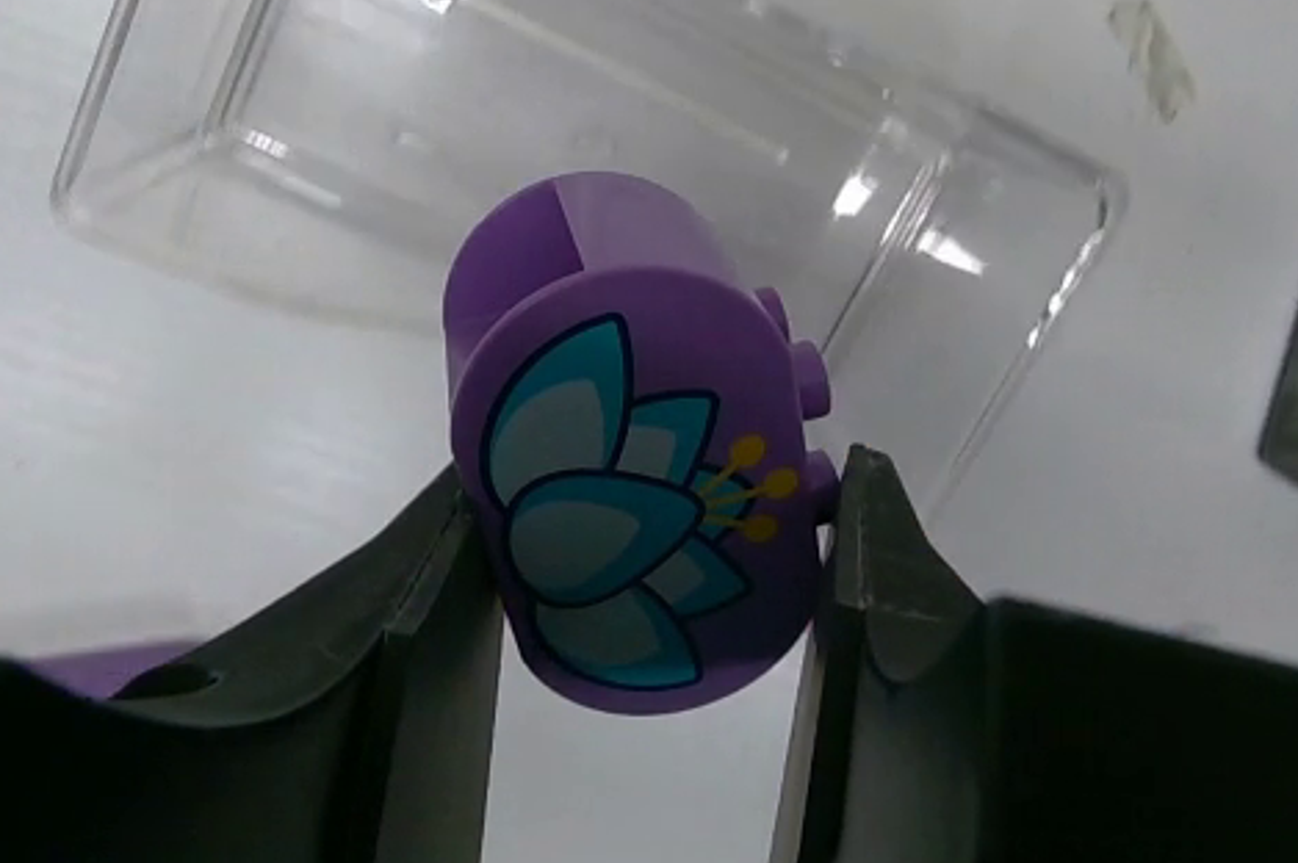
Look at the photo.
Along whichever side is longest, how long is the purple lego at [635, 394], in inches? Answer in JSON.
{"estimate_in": 2.6}
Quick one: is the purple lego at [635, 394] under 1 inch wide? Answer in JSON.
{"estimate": false}
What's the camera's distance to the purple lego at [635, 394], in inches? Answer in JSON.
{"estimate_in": 4.5}
